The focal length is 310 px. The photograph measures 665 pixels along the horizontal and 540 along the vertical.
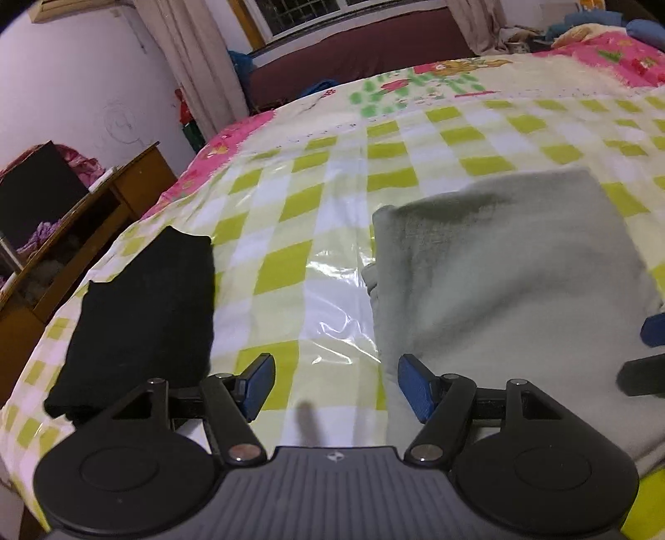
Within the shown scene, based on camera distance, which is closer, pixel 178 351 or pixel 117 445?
pixel 117 445

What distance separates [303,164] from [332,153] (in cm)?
4.7

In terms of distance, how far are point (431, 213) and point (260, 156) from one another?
1.515 ft

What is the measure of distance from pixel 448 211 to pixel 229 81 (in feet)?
7.678

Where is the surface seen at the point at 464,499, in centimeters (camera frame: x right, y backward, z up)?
(2.4, -4.3, -3.9)

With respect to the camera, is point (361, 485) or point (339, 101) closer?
point (361, 485)

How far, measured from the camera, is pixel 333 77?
1756 millimetres

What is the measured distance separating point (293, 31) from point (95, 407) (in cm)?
253.8

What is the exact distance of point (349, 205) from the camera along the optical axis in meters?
0.311

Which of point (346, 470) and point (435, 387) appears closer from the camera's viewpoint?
point (346, 470)

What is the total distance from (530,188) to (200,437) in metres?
0.296

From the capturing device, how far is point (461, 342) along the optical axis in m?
0.152

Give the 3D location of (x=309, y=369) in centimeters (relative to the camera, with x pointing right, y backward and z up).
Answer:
(-1.6, -19.8, -5.4)

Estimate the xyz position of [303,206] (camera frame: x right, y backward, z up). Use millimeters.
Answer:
(-35, -346, 93)

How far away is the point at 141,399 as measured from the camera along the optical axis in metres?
0.078

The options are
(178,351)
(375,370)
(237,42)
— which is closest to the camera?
(375,370)

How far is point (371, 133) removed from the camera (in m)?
0.479

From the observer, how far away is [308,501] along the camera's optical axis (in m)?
0.045

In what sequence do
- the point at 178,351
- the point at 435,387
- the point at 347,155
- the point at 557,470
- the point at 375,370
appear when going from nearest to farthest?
the point at 557,470 < the point at 435,387 < the point at 375,370 < the point at 178,351 < the point at 347,155

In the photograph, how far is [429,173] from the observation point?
0.315 m

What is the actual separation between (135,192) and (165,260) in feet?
3.833

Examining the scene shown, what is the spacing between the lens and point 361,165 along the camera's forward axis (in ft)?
1.252

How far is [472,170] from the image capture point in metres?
0.294
